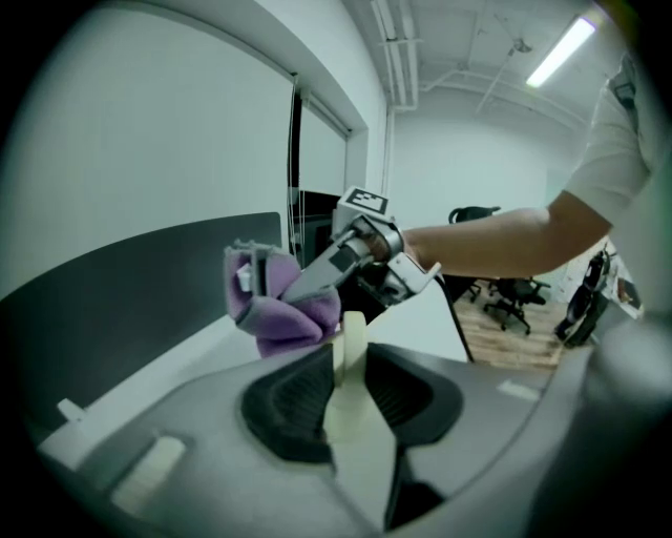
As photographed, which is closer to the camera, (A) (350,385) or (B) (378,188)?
(A) (350,385)

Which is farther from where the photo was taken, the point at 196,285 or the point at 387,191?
the point at 387,191

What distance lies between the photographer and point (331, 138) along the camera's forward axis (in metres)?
1.040

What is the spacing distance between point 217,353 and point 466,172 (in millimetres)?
3297

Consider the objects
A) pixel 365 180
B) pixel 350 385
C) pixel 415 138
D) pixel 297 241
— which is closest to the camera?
pixel 350 385

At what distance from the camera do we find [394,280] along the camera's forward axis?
15.9 cm

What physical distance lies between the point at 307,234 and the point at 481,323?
6.860 feet

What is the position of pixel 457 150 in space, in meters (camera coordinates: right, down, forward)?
(1.846, -1.890, 1.861)

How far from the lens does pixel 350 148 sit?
1.290 metres

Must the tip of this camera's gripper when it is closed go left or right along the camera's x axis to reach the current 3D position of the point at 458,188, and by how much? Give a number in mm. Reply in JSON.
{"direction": "right", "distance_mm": 1868}

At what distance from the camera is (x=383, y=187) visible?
232.0 cm

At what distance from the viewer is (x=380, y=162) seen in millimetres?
2002

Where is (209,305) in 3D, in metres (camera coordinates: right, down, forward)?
(-0.324, 0.091, 0.315)

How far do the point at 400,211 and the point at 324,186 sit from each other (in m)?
1.855

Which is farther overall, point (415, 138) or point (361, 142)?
point (415, 138)

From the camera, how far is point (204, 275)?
291 millimetres

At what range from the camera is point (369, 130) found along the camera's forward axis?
46.28 inches

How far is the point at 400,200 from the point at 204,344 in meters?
2.897

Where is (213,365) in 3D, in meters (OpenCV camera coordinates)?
(-0.255, 0.193, 0.233)

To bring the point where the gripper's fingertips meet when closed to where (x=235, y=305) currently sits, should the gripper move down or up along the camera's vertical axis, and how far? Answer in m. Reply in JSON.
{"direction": "up", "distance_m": 0.022}

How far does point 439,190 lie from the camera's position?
86.77 inches

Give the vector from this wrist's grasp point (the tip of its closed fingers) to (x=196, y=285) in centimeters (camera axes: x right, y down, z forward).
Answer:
(-33.2, -1.5, 16.8)

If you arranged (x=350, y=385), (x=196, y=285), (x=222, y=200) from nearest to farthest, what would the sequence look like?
1. (x=350, y=385)
2. (x=196, y=285)
3. (x=222, y=200)

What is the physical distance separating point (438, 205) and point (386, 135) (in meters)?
1.396

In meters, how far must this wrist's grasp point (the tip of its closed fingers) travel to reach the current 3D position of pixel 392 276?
0.080

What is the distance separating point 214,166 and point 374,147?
63.74 inches

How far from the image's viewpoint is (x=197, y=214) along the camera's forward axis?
1.249 feet
